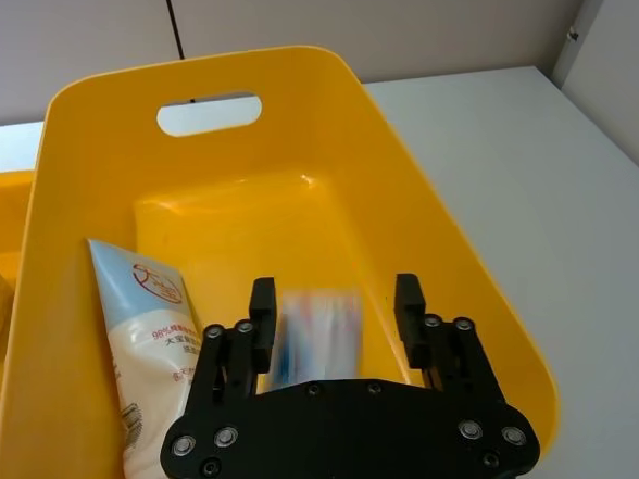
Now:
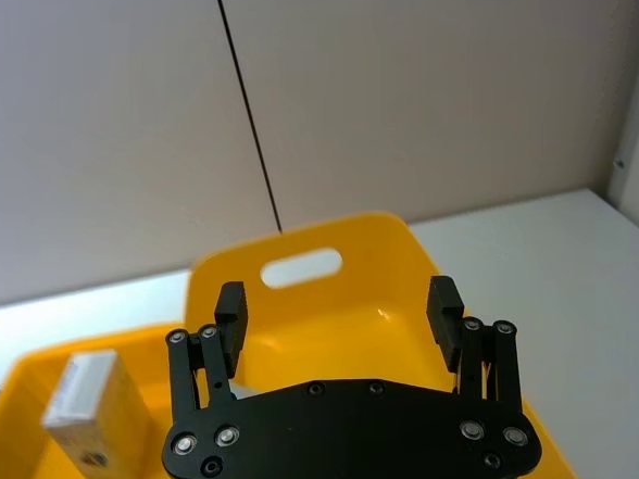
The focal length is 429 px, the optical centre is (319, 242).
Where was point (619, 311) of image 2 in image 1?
[554, 190]
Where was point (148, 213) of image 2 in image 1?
out of view
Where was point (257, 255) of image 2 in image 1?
[149, 87]
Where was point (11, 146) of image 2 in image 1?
out of view
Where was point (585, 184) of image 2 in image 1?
[531, 59]
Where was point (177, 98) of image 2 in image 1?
out of view
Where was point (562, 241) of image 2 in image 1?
[504, 117]
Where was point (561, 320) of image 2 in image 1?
[497, 197]
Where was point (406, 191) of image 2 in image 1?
[344, 39]
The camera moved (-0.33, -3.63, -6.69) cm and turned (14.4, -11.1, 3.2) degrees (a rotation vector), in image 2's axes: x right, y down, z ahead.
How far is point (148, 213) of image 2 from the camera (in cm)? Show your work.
Same point in image 1: out of view, so can't triangulate
Depth by eye ≈ 50.5 cm
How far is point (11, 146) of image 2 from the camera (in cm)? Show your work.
Same point in image 1: out of view, so can't triangulate
Depth by eye ≈ 42.8 cm
